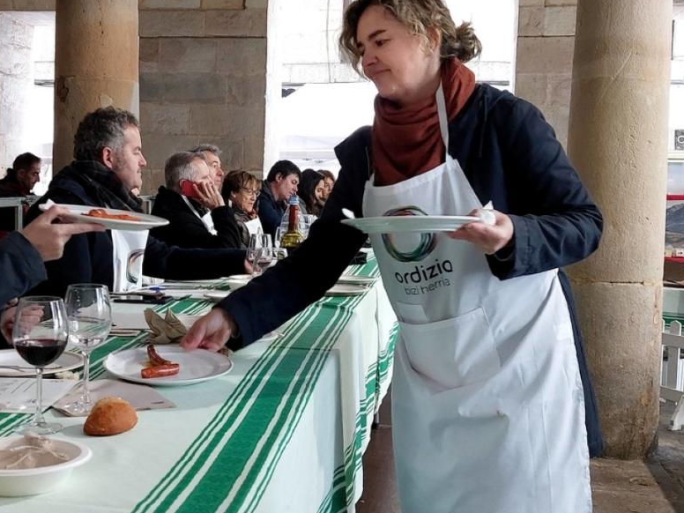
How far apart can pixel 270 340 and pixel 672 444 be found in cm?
426

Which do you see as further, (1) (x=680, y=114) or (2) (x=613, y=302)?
(1) (x=680, y=114)

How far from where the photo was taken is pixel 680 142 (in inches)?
545

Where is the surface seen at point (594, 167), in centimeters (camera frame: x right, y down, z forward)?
(141, -50, 517)

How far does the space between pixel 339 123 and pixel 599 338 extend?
16.2m

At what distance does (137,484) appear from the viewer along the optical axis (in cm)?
136

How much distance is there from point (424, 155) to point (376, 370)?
5.00ft

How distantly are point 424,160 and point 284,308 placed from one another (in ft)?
1.78

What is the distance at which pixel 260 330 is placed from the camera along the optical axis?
7.64 feet

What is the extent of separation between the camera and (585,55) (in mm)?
5308

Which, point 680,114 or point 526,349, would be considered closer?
point 526,349

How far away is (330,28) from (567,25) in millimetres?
11869

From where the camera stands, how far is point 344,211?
232 centimetres

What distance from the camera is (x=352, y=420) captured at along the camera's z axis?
256 cm

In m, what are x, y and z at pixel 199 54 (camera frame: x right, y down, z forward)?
(-1.59, -2.26, 10.09)

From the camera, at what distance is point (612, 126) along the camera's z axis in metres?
5.15

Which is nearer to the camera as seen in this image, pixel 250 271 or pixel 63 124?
pixel 250 271

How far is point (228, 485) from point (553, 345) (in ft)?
3.24

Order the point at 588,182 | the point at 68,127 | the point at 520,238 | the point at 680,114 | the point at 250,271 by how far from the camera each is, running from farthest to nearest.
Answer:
the point at 680,114, the point at 68,127, the point at 588,182, the point at 250,271, the point at 520,238

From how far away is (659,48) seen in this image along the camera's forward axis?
5224 millimetres

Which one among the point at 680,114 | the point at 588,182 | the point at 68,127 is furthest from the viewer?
the point at 680,114

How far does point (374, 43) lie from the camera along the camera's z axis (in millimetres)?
2151

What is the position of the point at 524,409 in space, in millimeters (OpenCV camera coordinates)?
(411, 345, 2062)
